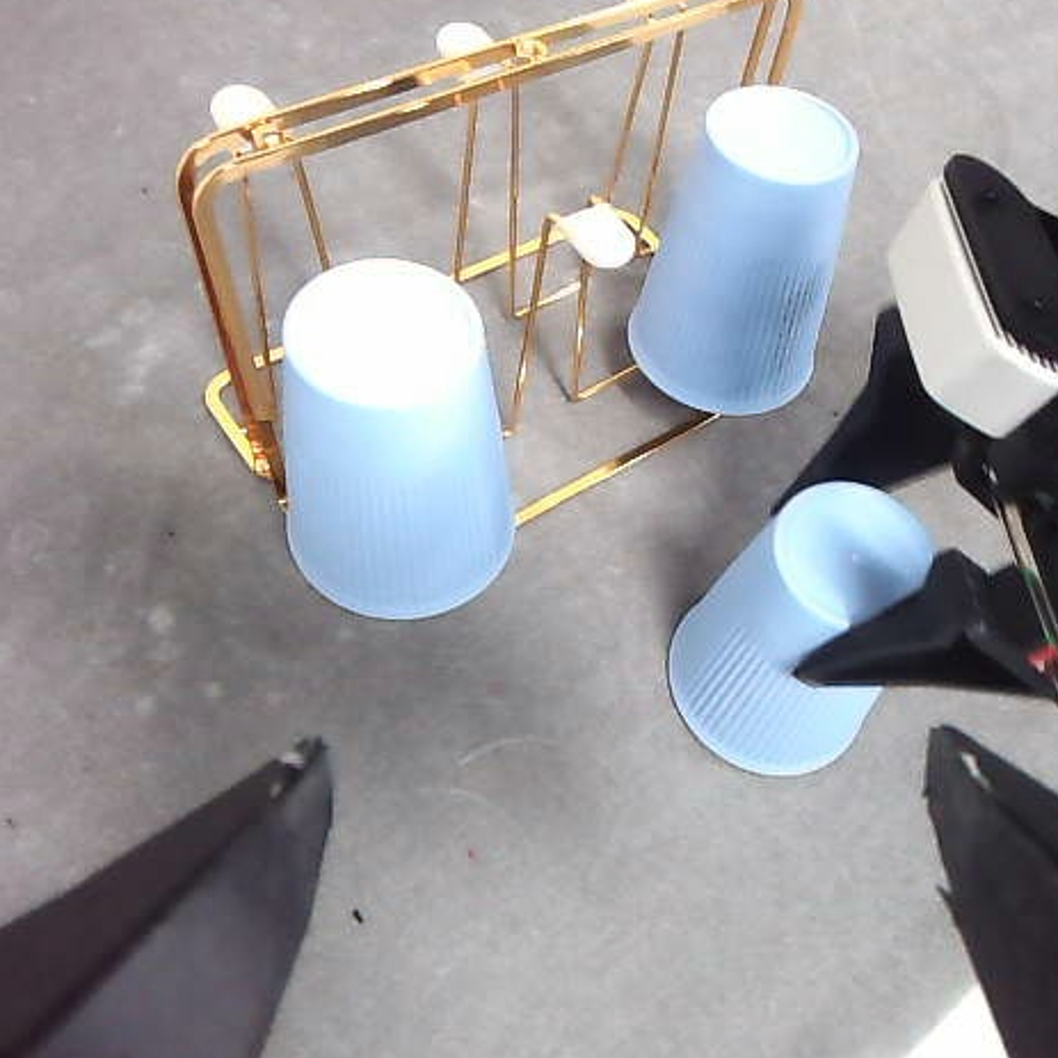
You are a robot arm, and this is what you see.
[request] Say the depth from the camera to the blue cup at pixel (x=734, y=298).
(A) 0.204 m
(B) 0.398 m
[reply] B
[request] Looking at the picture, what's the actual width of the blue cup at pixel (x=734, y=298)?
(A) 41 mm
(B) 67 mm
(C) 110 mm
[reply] B
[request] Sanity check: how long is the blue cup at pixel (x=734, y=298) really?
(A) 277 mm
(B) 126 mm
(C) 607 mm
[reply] B
